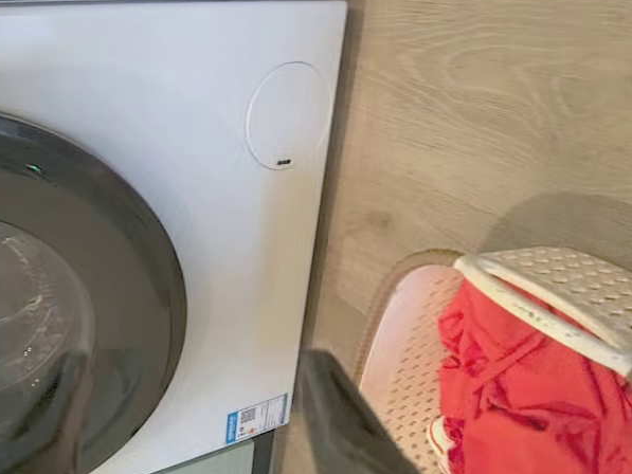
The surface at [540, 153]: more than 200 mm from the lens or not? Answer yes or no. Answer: yes
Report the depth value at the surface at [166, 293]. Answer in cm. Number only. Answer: 55.1
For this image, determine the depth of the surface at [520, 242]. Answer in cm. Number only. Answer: 51.3
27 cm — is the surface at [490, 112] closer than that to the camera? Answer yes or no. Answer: no
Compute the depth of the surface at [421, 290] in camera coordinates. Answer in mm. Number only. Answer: 443
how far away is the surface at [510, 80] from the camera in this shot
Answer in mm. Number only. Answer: 498
